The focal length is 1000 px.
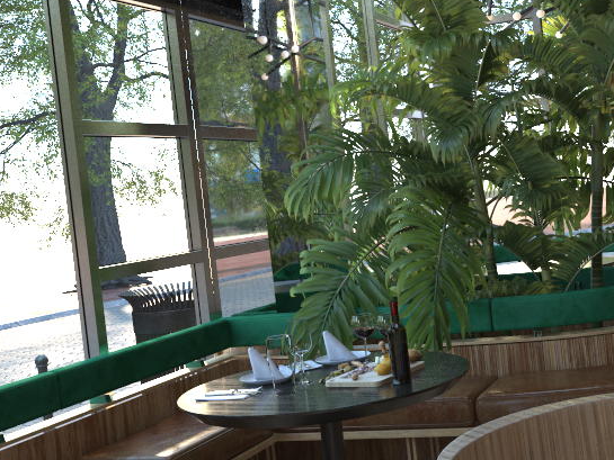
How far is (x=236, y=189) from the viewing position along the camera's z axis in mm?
5642

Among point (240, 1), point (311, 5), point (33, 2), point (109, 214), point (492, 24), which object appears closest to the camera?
point (33, 2)

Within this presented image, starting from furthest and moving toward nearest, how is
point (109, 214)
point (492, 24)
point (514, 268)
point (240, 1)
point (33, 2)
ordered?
point (492, 24) > point (514, 268) > point (240, 1) > point (109, 214) > point (33, 2)

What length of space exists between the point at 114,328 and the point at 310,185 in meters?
1.25

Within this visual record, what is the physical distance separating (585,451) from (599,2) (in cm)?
446

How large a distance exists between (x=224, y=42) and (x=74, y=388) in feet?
7.02

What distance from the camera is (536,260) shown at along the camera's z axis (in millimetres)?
5418

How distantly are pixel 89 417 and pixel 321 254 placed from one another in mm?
1449

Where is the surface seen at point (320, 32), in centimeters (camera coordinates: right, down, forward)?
(9, -127, 644)

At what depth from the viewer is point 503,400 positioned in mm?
4453

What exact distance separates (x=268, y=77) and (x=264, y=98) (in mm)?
150

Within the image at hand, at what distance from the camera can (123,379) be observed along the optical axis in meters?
4.73

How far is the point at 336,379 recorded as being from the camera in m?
3.70

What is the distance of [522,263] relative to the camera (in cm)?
781

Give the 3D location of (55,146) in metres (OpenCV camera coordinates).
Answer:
(-1.13, -0.38, 4.77)

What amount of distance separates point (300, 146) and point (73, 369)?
7.06 ft

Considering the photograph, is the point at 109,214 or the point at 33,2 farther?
the point at 109,214

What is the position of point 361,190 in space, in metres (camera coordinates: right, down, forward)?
(0.29, -0.21, 5.28)

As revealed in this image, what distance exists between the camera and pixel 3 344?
14.4ft

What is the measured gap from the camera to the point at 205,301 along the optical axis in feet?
18.7

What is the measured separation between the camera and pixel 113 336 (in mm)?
5023

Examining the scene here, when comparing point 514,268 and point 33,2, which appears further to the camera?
point 514,268

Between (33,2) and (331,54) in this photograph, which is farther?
(331,54)
